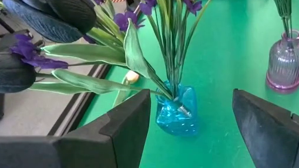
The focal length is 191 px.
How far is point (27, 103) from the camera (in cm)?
189.1
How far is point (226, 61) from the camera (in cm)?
47.0
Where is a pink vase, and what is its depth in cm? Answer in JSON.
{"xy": [285, 65], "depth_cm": 32.6}
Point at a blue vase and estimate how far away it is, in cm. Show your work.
Position in the image: (174, 112)
Endpoints: (157, 112), (196, 109)
Apparent size = sqrt((196 - 157)**2 + (112 - 109)**2) = 39 px
True size ~ 6.7 cm
Distance = focal length * true size / apparent size = 191 * 6.7 / 39 = 32.8 cm
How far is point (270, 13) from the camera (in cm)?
54.1
